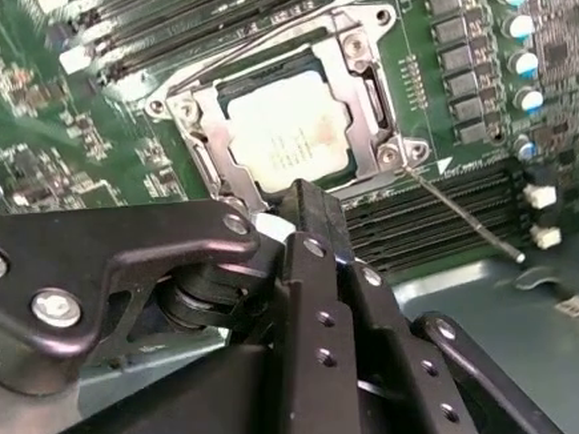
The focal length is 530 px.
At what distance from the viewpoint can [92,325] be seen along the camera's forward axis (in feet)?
0.230

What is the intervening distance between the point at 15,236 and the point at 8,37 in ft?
0.525

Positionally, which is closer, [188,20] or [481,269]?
[188,20]

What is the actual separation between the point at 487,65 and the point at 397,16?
0.131 feet

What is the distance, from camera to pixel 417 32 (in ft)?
0.662

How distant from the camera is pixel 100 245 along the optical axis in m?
0.085

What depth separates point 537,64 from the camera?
0.199m

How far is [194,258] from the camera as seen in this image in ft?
0.330

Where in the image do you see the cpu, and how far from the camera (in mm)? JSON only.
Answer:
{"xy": [288, 139], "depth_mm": 213}

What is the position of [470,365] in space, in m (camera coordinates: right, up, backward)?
(0.037, -0.030, -0.106)

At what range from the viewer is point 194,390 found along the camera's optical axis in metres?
0.072

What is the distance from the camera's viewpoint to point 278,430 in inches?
2.52

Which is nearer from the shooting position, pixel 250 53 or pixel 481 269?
pixel 250 53

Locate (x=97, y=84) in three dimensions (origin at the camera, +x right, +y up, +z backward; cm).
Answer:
(-7.7, 5.3, -21.1)

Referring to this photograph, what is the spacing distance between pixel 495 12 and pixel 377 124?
0.057m

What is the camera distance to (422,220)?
23.7cm

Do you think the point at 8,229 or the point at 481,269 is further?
the point at 481,269

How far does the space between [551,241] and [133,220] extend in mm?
188
